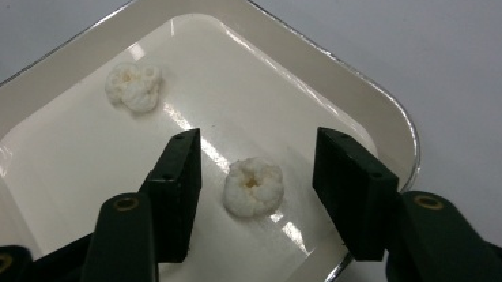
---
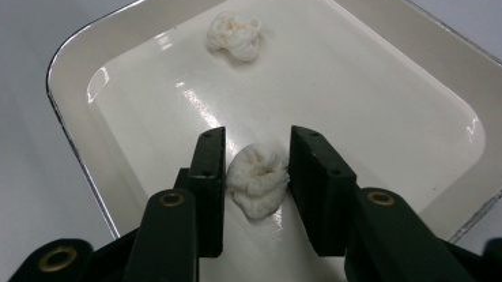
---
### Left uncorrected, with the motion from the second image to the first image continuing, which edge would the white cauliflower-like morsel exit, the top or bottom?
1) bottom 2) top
1) bottom

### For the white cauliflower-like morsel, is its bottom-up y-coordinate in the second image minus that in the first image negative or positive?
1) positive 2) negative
1) positive

